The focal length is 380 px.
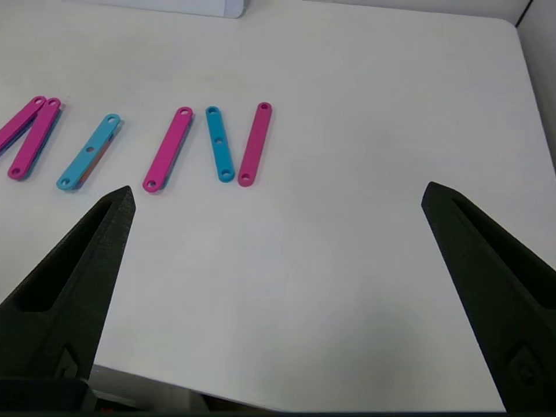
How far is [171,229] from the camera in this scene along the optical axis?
0.372m

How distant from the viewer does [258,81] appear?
50.1 cm

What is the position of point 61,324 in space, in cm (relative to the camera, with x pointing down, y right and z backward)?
(2.4, -4.5, -7.5)

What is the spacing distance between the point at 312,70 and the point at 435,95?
0.161 metres

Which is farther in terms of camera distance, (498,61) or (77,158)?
(498,61)

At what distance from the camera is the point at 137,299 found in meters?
0.329

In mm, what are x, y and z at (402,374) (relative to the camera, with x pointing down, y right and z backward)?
(131, 97, -302)

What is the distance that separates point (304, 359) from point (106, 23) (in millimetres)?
568

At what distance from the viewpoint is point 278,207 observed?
389 mm

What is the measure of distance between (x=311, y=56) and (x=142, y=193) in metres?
0.307

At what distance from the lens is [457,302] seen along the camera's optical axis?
0.338m

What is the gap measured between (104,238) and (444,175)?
394 mm

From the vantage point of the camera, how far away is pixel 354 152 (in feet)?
1.425

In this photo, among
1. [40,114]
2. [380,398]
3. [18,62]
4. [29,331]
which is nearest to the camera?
[29,331]

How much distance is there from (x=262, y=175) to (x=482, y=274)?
0.326 metres

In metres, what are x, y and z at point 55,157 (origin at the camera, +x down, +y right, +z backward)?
(-0.059, -0.260, -0.421)

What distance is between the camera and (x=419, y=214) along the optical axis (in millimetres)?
389

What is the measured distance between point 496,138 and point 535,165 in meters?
0.050

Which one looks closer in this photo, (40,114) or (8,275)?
(8,275)

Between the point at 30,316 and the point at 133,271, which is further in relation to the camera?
the point at 133,271

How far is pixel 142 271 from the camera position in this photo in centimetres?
34.5

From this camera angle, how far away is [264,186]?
1.322ft

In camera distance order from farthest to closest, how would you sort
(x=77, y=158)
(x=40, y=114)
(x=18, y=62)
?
(x=18, y=62), (x=40, y=114), (x=77, y=158)
